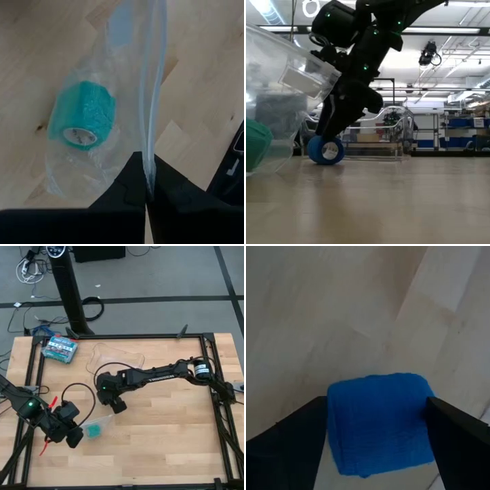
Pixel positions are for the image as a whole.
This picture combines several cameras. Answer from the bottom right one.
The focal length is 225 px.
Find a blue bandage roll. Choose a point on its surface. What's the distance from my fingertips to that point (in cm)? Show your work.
Where the fingertips would meet: at (374, 404), depth ≈ 10.9 cm
Blue bandage roll: at (379, 422), depth ≈ 10.6 cm
Forward = object depth - fingertip depth = 10.6 - 10.9 = -0.3 cm
Right of the fingertips ≈ 0.2 cm
Down from the fingertips ≈ 0.8 cm
Distance = √(forward² + right² + down²) = √((-0.3)² + 0.2² + 0.8²) = 0.9 cm
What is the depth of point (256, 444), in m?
0.06
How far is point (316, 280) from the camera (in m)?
0.16
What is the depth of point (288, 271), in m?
0.15
